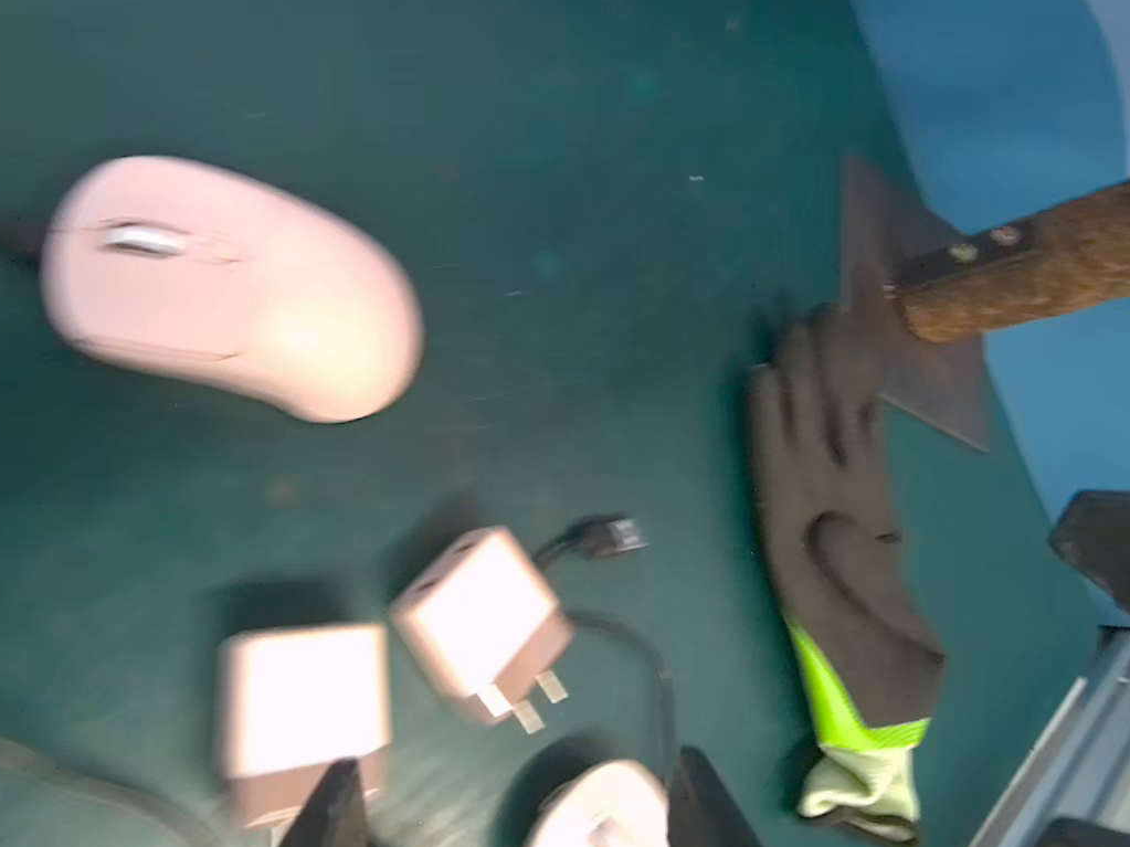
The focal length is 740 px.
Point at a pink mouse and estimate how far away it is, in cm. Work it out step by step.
Position in the image: (231, 290)
Endpoints: (207, 384), (264, 184)
Size in the image = sqrt((264 - 207)**2 + (384 - 184)**2) = 208 px
Physical size ~ 5.8 cm
Depth = focal length * physical size / size in the image = 740 * 5.8 / 208 = 20.6 cm
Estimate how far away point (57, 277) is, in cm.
19.6
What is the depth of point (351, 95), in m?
0.276
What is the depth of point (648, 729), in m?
0.288
